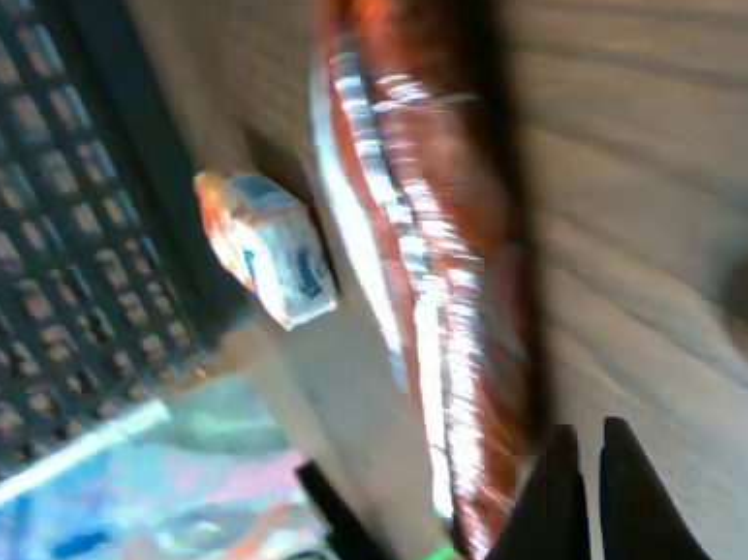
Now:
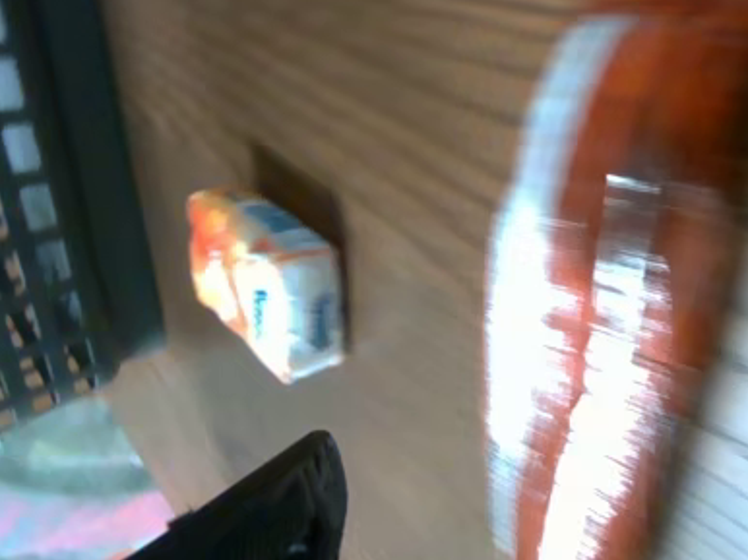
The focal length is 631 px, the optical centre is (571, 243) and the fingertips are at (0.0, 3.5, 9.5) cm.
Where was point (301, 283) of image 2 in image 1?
[276, 240]
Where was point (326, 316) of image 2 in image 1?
[309, 267]
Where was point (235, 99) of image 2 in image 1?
[221, 89]
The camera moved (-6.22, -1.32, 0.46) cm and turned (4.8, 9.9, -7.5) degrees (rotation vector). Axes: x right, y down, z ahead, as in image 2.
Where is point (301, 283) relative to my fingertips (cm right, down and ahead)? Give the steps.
Same point in image 1: (276, 240)
Lens distortion: small
Corrected for the turn = (276, 240) rotated by (-4.8, -9.9, 7.5) degrees = (130, 245)
Shift in x = 130 - 301 = -171 px
Pixels from centre = 130 - 571 = -441 px
Depth = (focal length · move right - pixels from centre · move ahead) / shift = (631 · (-6.22) - (-441) · 0.46) / (-171) = (-3924.82 - (-202.86)) / (-171) = -3721.96 / (-171) = 21.8 cm
Right of the camera = (x - centre x) · depth / focal length = (301 - 571) · 21.8 / 631 = -9.3 cm
Down from the camera = (y - centre y) · depth / focal length = (283 - 243) · 21.8 / 631 = 1.4 cm
Offset = (right, down, depth) - fingertips = (-9.3, 1.4, 21.8) - (0.0, 3.5, 9.5) = (-9.3, -2.1, 12.3) cm
Would the fingertips close on that exact spot? no
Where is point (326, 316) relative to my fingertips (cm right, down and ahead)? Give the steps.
Same point in image 1: (309, 267)
Lens distortion: small
Corrected for the turn = (309, 267) rotated by (-4.8, -9.9, 7.5) degrees = (164, 279)
Shift in x = 164 - 326 = -162 px
Pixels from centre = 164 - 571 = -407 px
Depth = (focal length · move right - pixels from centre · move ahead) / shift = (631 · (-6.22) - (-407) · 0.46) / (-162) = (-3924.82 - (-187.22)) / (-162) = -3737.6 / (-162) = 23.1 cm
Right of the camera = (x - centre x) · depth / focal length = (326 - 571) · 23.1 / 631 = -9.0 cm
Down from the camera = (y - centre y) · depth / focal length = (316 - 243) · 23.1 / 631 = 2.7 cm
Offset = (right, down, depth) - fingertips = (-9.0, 2.7, 23.1) - (0.0, 3.5, 9.5) = (-9.0, -0.8, 13.6) cm
Would the fingertips close on that exact spot? no
